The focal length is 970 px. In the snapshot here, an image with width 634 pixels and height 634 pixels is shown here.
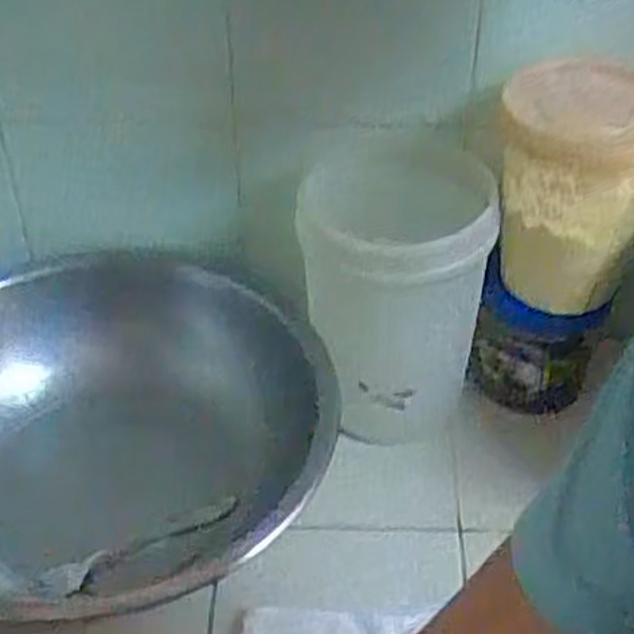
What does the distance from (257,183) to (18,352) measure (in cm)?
26.4

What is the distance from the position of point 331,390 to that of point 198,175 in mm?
225

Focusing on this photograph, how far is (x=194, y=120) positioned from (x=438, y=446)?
360 millimetres

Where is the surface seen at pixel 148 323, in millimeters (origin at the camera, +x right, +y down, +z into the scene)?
(-156, 6, 905)

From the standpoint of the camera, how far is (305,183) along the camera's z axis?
837mm

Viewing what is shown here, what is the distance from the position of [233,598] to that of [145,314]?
0.956 feet

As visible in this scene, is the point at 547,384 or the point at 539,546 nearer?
the point at 539,546

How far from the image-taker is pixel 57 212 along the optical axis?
36.96 inches

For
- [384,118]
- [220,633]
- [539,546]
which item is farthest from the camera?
[384,118]

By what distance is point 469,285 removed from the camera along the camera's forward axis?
0.79m

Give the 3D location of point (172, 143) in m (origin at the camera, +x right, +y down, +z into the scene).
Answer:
(-0.120, -0.144, 0.818)

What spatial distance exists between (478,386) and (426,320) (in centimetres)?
10.6

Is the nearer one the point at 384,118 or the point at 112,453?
the point at 384,118

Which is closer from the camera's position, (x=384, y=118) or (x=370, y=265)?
(x=370, y=265)

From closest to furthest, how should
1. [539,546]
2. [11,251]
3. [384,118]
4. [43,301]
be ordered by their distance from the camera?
[539,546], [384,118], [43,301], [11,251]

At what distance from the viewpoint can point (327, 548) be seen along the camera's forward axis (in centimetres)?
78.7

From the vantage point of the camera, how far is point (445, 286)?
770 millimetres

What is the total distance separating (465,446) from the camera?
0.89 metres

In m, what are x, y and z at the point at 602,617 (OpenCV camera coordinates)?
(0.097, 0.102, 0.320)

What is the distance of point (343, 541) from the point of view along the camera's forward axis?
2.609 ft

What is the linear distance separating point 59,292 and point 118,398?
0.364 ft

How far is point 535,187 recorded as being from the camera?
73.0 centimetres

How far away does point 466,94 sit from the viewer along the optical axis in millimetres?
842
